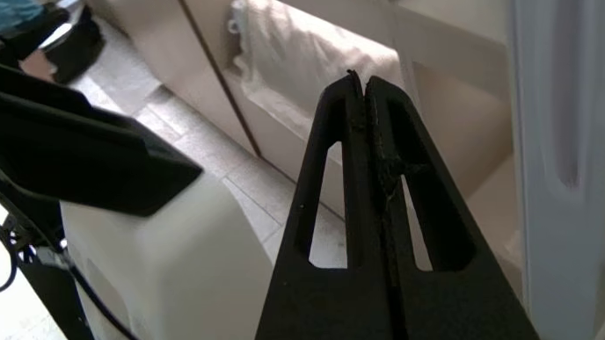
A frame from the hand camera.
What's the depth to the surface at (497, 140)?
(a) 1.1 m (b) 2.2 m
(a) 1.1 m
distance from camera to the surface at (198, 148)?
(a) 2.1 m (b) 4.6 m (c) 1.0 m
(a) 2.1 m
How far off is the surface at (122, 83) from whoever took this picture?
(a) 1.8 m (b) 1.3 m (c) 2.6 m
(c) 2.6 m
